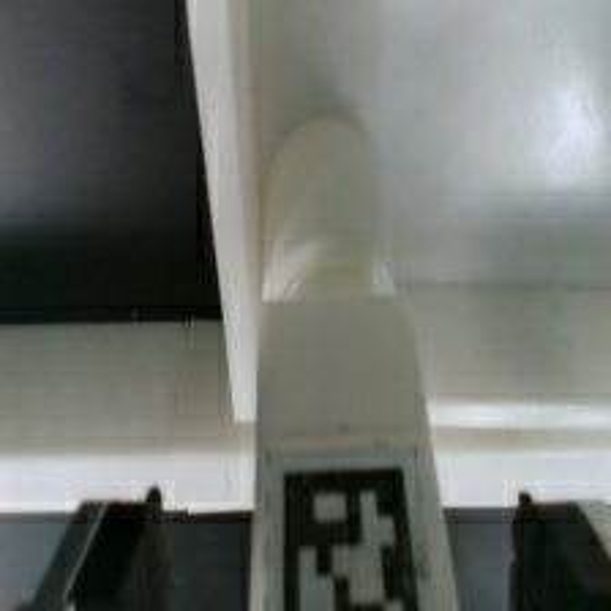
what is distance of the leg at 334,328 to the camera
Approx. 0.082 m.

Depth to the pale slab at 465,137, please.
Approx. 0.115 m.

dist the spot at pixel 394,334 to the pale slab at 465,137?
Approx. 0.052 m.

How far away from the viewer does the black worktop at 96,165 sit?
Approx. 0.121 m.

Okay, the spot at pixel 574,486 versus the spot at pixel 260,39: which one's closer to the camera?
The spot at pixel 260,39.

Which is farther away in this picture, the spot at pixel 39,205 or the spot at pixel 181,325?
The spot at pixel 181,325.

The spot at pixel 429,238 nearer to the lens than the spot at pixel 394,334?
No.

